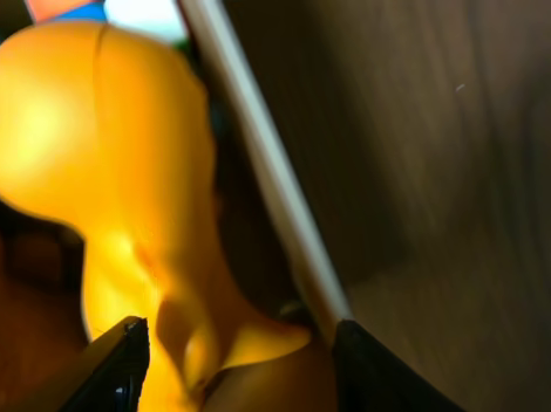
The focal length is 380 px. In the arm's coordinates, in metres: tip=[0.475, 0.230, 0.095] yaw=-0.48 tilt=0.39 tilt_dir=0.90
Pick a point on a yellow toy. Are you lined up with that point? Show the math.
Yellow toy: at (95, 144)
Going straight down, the gripper lands at: (224, 268)
Offset right in the picture: about -0.038 m
Offset up in the picture: about 0.051 m
Picture right, in the arm's axes = (cos(yaw), sin(yaw)) = (cos(-0.48), sin(-0.48)) = (0.887, -0.462)
Picture up, in the arm's axes = (-sin(yaw), cos(yaw)) = (0.462, 0.887)
Move = offset right * picture right + offset up * picture up = -0.038 * (0.887, -0.462) + 0.051 * (0.462, 0.887) = (-0.010, 0.063) m
Target = tip + move = (0.475, 0.230) + (-0.010, 0.063) = (0.465, 0.293) m
Length of the move = sqrt((-0.010)^2 + 0.063^2) = 0.064 m
Lined up (within 0.02 m)? 0.064 >= 0.02, so no
